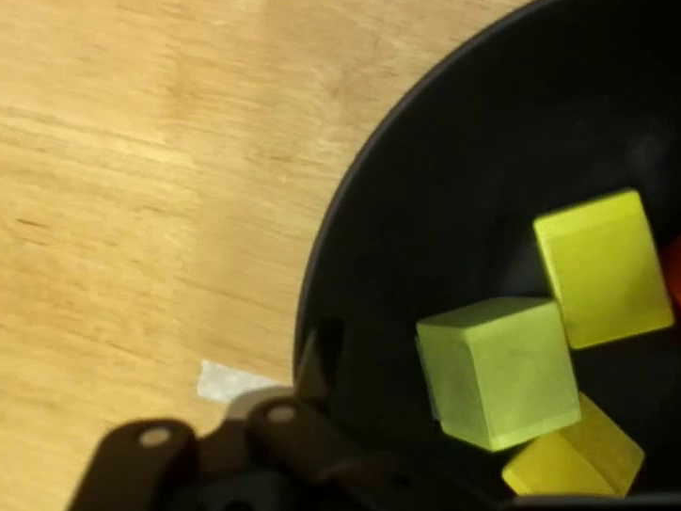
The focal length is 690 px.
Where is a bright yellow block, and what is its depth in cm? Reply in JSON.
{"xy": [583, 460], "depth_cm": 19.0}
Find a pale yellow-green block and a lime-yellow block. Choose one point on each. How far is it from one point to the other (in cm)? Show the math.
Pale yellow-green block: pixel (595, 234), depth ≈ 18.0 cm
Lime-yellow block: pixel (491, 345), depth ≈ 17.5 cm
Difference across the image ≈ 4.0 cm
Depth difference = 18.0 − 17.5 = 0.5 cm
Straight-line distance = √(difference across the image² + depth difference²) = √(4.0² + 0.5²) = 4.0 cm
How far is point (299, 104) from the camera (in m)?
0.215
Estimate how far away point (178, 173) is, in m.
0.227
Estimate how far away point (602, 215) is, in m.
0.179
